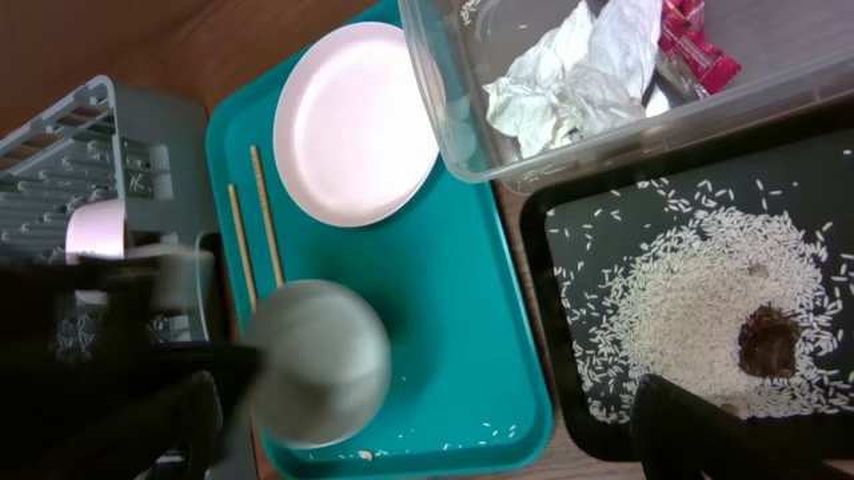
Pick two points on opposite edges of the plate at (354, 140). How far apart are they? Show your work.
Actual size ≈ 18.3 cm
Opposite edges: (321, 39), (376, 220)
Size in the image = sqrt((376 - 321)^2 + (220 - 39)^2) = 189 px
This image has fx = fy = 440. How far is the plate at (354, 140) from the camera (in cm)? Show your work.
Distance = focal length * actual size / size in the image = 440 * 18.3 / 189 = 42.6 cm
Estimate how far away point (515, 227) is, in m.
0.338
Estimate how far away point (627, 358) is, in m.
0.302
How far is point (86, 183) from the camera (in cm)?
55.3
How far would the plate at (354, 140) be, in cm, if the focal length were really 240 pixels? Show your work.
Distance = focal length * actual size / size in the image = 240 * 18.3 / 189 = 23.2 cm
